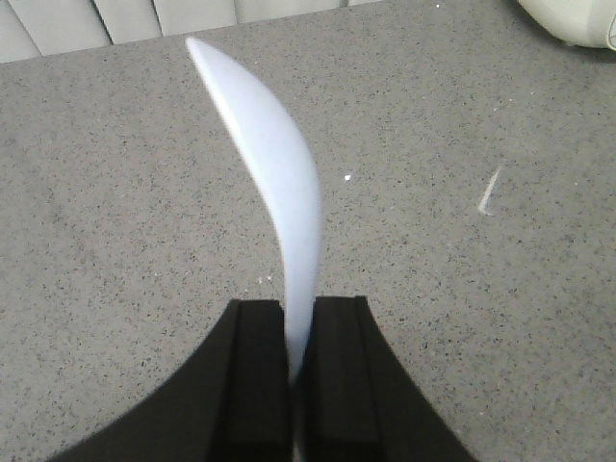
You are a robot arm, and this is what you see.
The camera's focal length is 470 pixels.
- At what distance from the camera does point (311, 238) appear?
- About 3.9 in
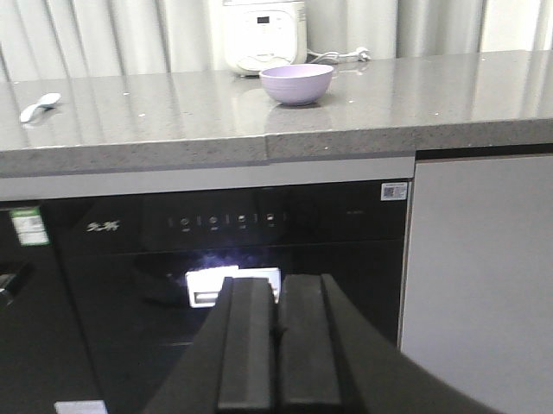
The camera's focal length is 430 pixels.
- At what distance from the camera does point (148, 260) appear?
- About 29.3 in
